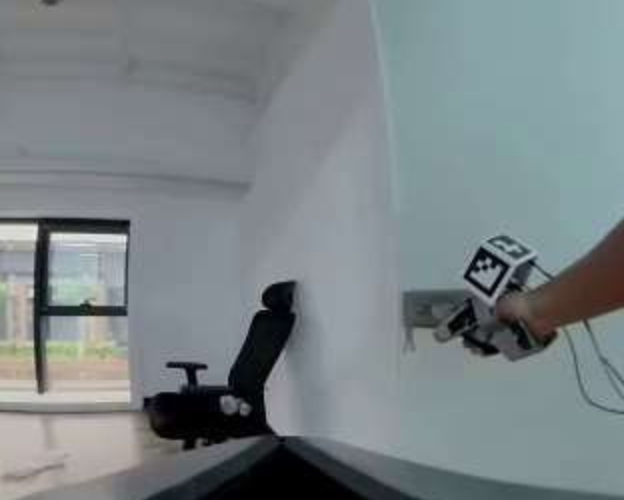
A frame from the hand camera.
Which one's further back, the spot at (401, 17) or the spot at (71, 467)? the spot at (71, 467)
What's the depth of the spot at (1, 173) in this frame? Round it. roughly 1.7 meters
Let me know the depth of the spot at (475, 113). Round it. roughly 0.6 meters
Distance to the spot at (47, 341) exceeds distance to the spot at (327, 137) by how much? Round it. roughly 0.7 meters
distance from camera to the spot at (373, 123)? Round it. roughly 1.2 meters
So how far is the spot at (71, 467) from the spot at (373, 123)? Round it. roughly 2.5 meters
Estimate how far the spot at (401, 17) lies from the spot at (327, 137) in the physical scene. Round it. roughly 0.8 meters
